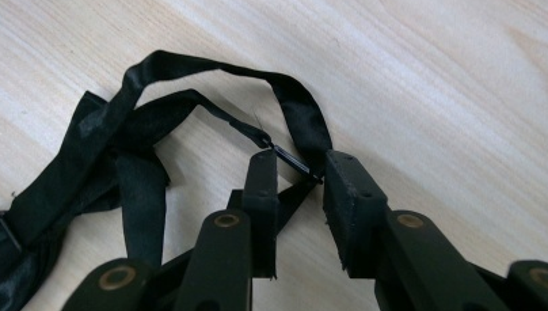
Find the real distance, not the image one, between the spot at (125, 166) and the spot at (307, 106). ~0.071 metres.
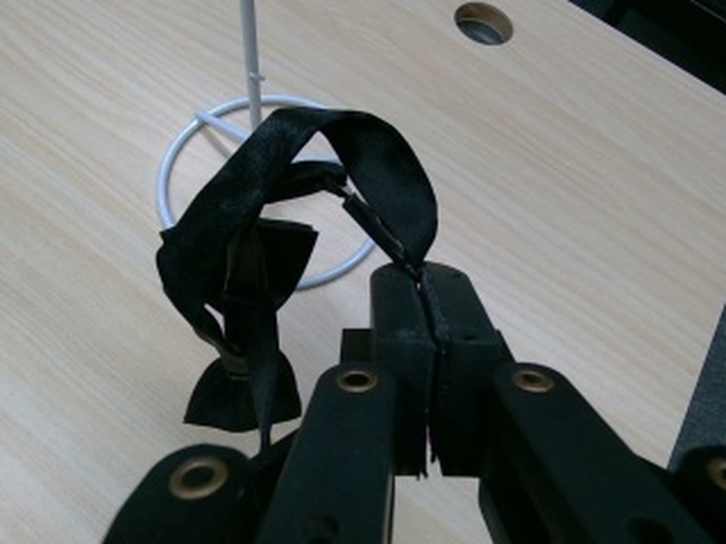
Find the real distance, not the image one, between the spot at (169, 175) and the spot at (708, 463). ~0.291 metres.
